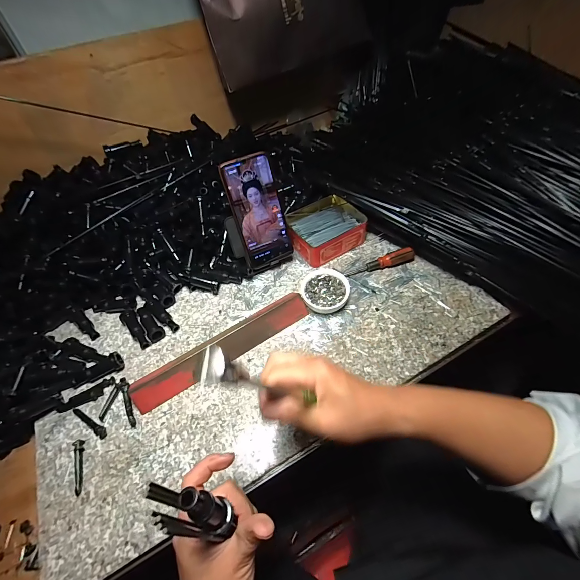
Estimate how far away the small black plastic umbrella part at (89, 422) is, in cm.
38.0
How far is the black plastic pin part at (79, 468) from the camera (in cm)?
34.9
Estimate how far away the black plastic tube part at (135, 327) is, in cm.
45.6
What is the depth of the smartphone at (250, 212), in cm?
46.9
